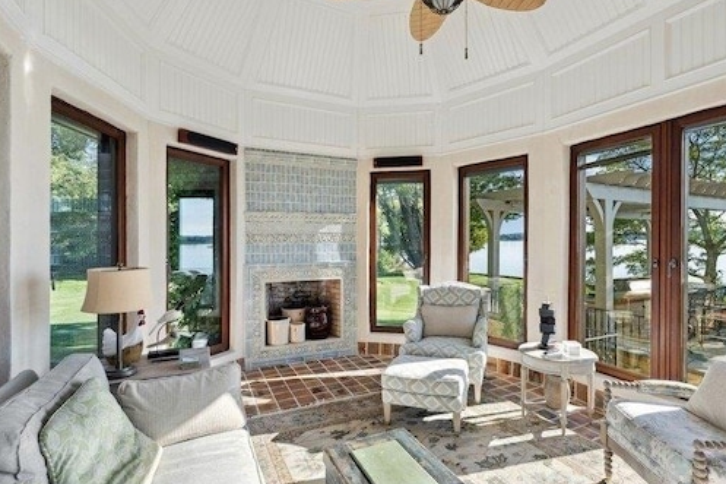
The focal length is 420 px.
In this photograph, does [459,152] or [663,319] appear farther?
[459,152]

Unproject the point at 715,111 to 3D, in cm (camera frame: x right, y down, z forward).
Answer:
(245, -90, 280)

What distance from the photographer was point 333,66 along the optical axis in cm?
476

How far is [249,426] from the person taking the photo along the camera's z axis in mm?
3195

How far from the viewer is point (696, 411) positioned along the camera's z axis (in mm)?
2146

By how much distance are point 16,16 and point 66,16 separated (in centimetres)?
49

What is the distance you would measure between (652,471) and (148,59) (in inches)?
176

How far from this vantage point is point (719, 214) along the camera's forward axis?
112 inches

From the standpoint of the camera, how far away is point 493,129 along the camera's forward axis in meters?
4.41

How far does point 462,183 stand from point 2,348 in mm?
4217

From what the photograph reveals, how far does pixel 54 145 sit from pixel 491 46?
151 inches

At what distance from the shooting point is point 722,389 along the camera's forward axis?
2047 mm

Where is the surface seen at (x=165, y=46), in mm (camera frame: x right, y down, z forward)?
(-1677, -1670, 3668)

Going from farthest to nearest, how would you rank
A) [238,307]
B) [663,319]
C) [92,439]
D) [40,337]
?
[238,307] > [663,319] > [40,337] > [92,439]

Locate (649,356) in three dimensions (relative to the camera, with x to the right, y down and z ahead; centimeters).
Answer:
(231, 92, 324)

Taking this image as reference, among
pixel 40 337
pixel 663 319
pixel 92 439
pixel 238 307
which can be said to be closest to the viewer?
pixel 92 439

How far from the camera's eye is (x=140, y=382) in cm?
216

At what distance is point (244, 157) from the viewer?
15.1 feet

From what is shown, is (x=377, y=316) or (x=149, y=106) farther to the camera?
(x=377, y=316)

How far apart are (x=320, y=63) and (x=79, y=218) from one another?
2909 mm

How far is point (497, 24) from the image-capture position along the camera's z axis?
13.3ft

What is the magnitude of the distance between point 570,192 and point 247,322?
355 centimetres

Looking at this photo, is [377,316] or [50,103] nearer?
[50,103]
